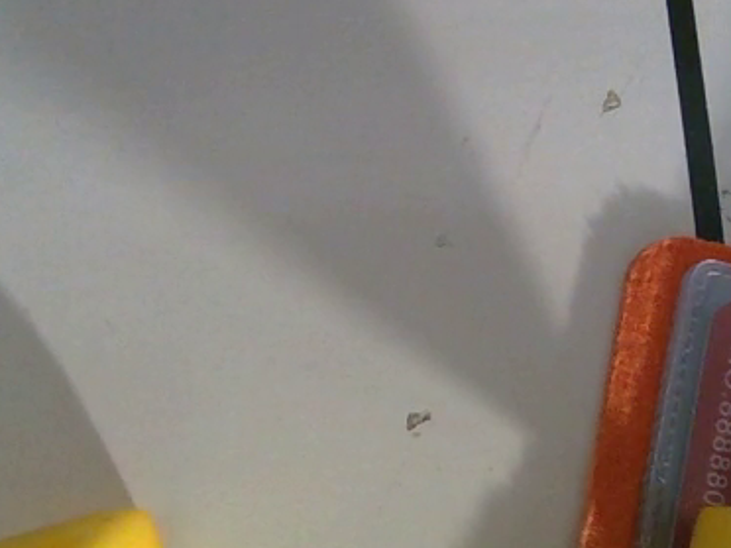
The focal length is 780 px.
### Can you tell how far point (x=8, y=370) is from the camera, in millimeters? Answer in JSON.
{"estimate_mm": 99}

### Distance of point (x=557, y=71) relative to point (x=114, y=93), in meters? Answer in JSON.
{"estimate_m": 0.059}

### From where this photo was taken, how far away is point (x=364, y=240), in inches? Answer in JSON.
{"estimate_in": 4.0}

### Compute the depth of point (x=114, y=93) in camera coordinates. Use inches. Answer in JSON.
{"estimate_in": 4.1}

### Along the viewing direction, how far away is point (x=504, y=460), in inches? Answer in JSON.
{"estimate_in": 3.9}

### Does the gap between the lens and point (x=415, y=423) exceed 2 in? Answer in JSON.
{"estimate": true}

